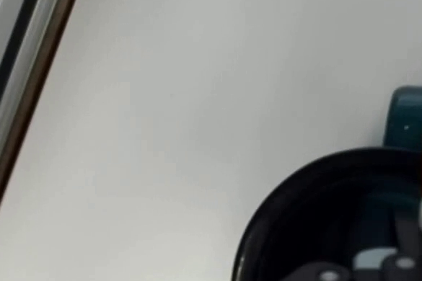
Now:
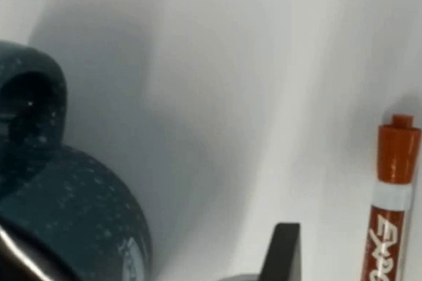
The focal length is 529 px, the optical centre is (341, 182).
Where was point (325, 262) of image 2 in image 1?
out of view
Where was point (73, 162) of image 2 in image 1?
out of view
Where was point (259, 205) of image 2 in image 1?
out of view
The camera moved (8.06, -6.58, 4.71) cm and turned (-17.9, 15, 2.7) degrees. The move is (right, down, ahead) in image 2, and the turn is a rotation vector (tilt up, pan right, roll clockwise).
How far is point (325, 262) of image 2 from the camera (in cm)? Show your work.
Match in image 1: out of view, so can't triangulate
Depth ≈ 25.2 cm
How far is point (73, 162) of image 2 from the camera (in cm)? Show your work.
Match in image 1: out of view, so can't triangulate
Depth ≈ 19.3 cm
